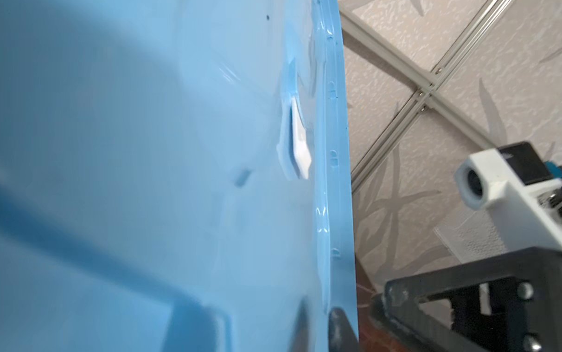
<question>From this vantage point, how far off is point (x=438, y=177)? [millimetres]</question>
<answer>698mm.</answer>
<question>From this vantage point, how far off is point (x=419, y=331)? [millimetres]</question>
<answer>156mm.</answer>
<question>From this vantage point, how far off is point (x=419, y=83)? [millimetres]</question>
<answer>682mm.</answer>
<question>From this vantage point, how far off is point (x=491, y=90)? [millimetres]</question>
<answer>626mm.</answer>
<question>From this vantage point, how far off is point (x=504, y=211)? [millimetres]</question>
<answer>205mm.</answer>
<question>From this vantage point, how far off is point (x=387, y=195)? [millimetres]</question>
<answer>795mm.</answer>
